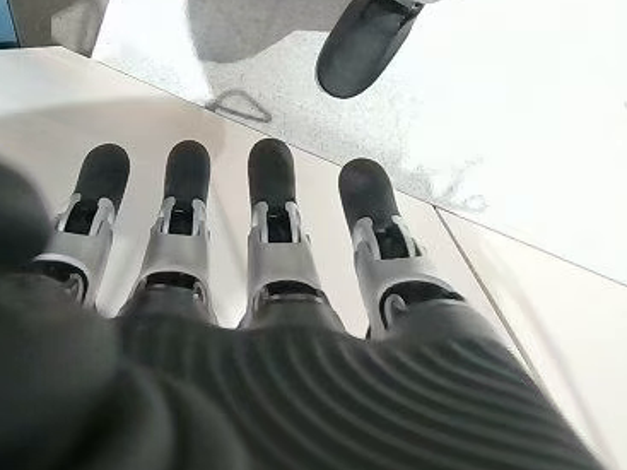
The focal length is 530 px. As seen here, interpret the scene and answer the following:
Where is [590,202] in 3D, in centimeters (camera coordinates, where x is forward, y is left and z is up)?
(60.2, -25.8, 3.9)

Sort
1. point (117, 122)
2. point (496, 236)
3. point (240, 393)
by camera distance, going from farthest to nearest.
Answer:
point (496, 236)
point (117, 122)
point (240, 393)

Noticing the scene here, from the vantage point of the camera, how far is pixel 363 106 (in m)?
0.580

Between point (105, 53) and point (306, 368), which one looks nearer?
point (306, 368)

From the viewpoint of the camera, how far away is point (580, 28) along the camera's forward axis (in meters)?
0.535

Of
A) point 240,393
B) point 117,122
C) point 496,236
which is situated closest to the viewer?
point 240,393

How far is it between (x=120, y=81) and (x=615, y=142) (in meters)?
0.491

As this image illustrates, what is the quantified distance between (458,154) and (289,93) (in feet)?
0.593

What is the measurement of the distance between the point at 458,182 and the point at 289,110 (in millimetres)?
185

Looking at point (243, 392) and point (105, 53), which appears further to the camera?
point (105, 53)

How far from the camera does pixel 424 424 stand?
2.77 inches

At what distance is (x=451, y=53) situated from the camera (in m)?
0.551

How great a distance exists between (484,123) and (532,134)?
4.2 cm

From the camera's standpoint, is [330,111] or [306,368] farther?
[330,111]

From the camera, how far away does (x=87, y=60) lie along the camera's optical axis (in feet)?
1.877

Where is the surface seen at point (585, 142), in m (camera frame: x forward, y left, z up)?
(0.581, -0.250, 0.094)

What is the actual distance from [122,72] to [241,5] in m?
0.162

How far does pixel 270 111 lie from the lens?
23.14 inches

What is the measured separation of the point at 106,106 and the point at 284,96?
0.205 meters

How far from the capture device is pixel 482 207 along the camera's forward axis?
1.997 ft

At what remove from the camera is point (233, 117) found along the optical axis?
0.592 meters

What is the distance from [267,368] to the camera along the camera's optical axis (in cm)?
7.2

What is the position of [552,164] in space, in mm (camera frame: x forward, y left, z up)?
(590, -225, 75)
